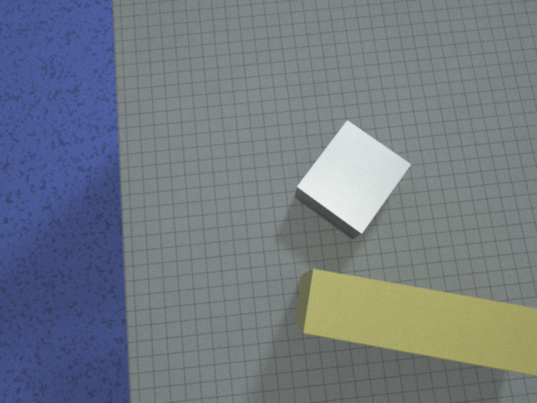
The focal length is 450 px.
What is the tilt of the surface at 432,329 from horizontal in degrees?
0°
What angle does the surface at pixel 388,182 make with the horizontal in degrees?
0°
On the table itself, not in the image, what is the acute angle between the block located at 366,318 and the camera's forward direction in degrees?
80°
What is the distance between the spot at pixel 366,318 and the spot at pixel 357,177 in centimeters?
12cm
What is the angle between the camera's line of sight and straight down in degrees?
11°
